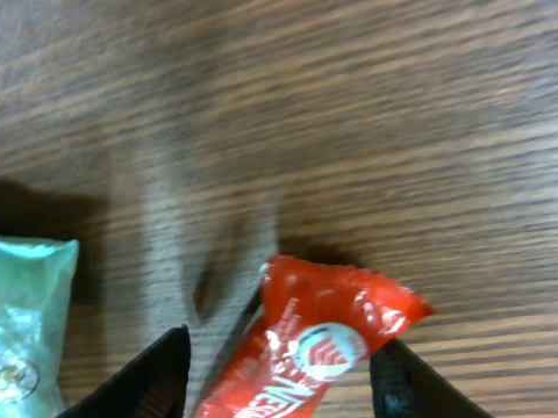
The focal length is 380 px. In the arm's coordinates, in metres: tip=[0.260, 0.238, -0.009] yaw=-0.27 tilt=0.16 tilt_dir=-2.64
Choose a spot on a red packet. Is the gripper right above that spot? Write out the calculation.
Red packet: at (338, 309)
Going straight down, the gripper lands at: (279, 346)
Gap right in the image ≈ 0.013 m
Gap up in the image ≈ 0.025 m
Image right, in the arm's axes = (cos(yaw), sin(yaw)) = (cos(-0.27), sin(-0.27)) = (0.964, -0.267)
Image up, in the arm's axes = (-sin(yaw), cos(yaw)) = (0.267, 0.964)
Move = gap right × image right + gap up × image up = 0.013 × (0.964, -0.267) + 0.025 × (0.267, 0.964) = (0.019, 0.021) m
Goal = tip + move = (0.260, 0.238) + (0.019, 0.021) = (0.279, 0.259) m
Distance to move = √(0.019² + 0.021²) = 0.028 m
Lined up (within 0.02 m)? 0.028 ≥ 0.02, so no
